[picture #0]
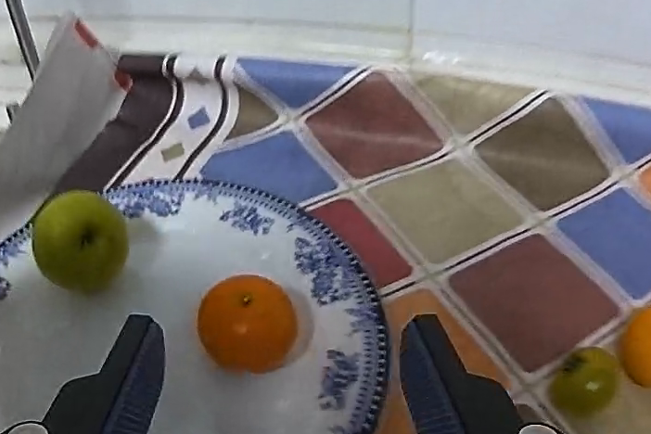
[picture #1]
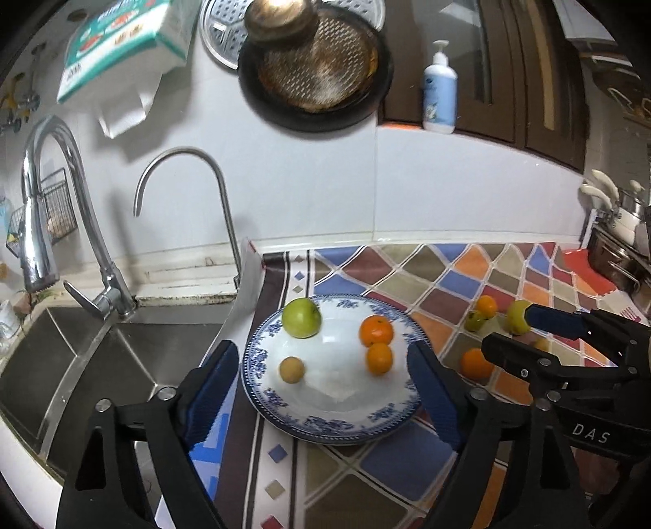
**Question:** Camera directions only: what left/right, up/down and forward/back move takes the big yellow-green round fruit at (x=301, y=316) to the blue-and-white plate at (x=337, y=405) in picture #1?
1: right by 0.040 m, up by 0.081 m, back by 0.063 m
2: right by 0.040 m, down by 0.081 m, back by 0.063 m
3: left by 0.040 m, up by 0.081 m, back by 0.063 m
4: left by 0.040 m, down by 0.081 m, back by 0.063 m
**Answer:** 2

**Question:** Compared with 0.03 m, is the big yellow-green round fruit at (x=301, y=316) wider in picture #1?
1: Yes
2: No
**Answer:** 1

